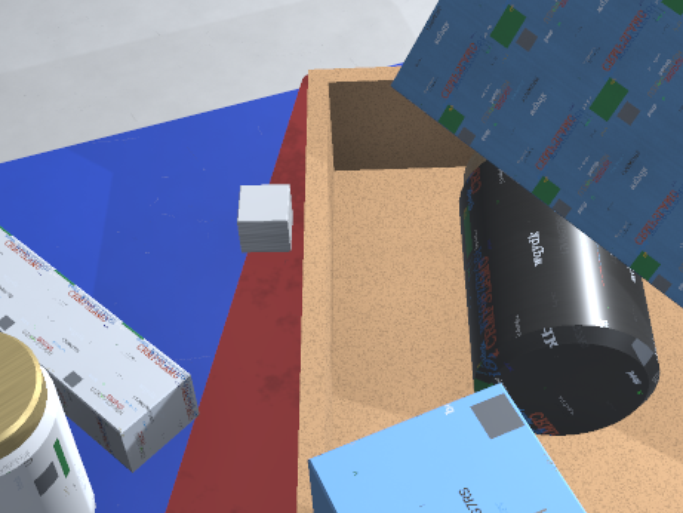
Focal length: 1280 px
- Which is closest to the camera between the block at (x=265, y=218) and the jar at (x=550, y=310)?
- The jar
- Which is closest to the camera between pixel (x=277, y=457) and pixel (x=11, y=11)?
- Pixel (x=277, y=457)
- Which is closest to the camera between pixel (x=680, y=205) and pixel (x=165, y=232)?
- Pixel (x=680, y=205)
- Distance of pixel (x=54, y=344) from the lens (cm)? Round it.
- 67 centimeters
